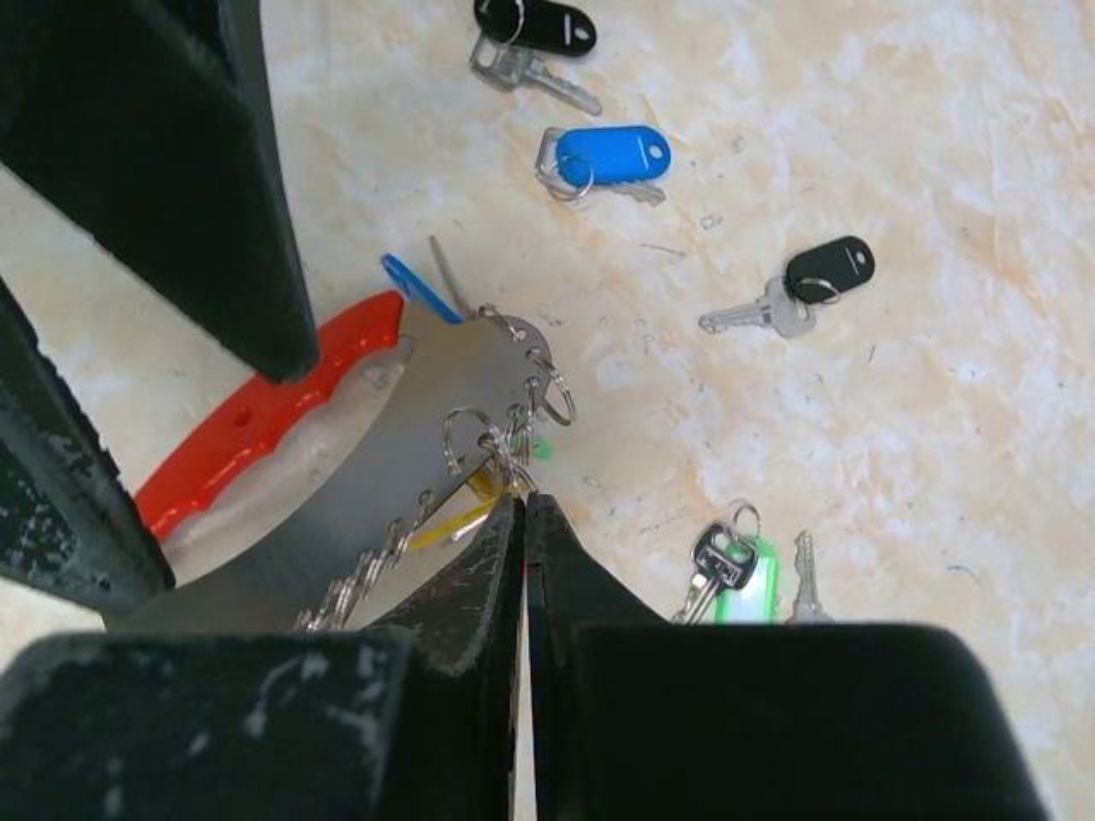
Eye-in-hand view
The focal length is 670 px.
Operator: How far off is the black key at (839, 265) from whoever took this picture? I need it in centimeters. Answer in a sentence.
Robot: In this image, the depth of the black key at (839, 265) is roughly 28.1 cm.
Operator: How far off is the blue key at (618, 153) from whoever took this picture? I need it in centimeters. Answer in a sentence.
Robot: In this image, the depth of the blue key at (618, 153) is roughly 25.6 cm.
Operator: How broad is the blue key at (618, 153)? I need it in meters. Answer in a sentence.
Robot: In reality, the blue key at (618, 153) is 0.022 m wide.
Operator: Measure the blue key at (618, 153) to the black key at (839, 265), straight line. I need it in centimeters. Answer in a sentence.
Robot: Going straight from the blue key at (618, 153) to the black key at (839, 265) covers 10.6 cm.
